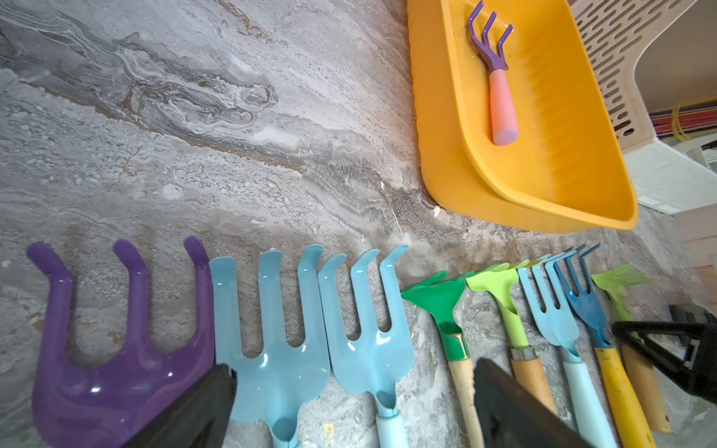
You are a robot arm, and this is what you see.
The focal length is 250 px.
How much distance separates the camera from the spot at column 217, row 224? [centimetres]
16.3 centimetres
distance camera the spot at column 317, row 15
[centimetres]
24.9 centimetres
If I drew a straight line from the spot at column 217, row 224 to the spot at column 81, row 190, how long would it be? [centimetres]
7.1 centimetres
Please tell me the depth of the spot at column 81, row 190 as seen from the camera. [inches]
5.5 inches
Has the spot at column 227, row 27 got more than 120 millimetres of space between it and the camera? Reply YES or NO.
YES
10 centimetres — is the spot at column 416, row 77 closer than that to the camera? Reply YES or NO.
NO
